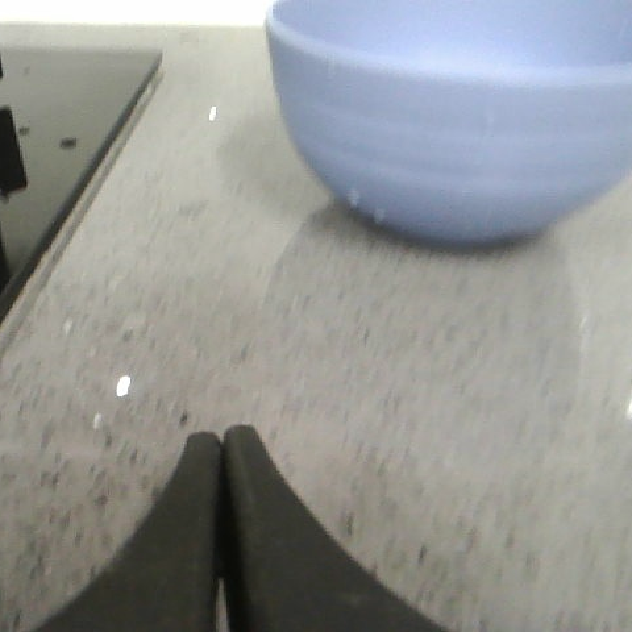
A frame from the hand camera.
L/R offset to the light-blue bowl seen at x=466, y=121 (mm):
right: 68
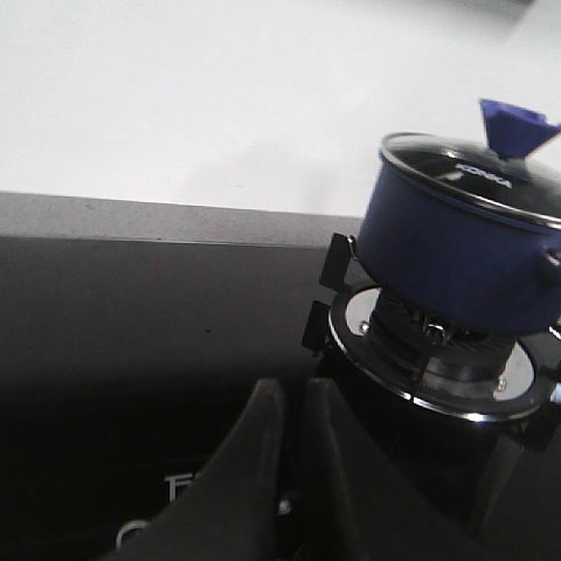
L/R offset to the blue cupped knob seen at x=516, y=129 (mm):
right: 143
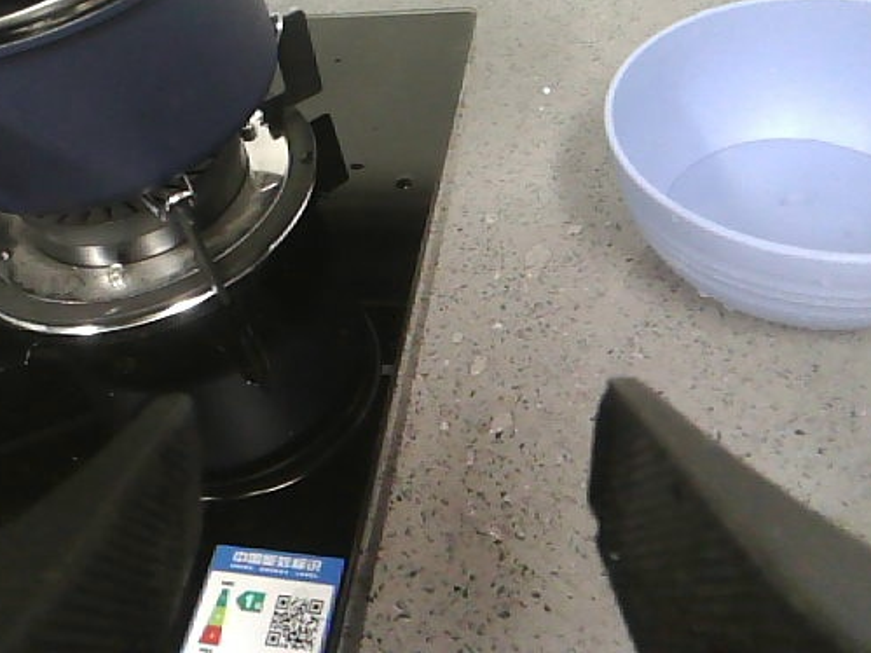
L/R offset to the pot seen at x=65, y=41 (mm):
left: 110
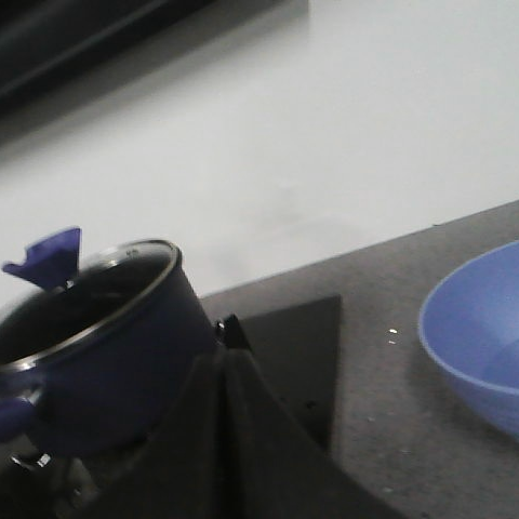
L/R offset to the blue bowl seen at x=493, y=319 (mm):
right: 184
